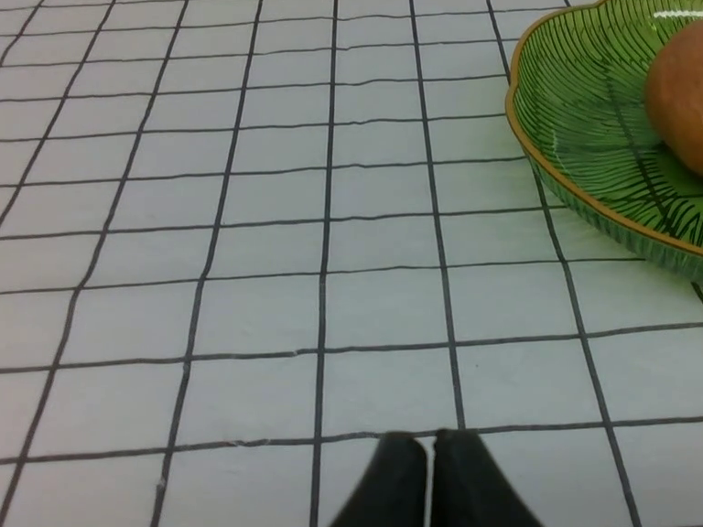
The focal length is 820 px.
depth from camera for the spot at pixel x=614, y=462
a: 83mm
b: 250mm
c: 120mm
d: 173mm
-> b
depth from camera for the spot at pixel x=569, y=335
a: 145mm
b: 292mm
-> b
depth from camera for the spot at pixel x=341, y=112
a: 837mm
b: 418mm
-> b
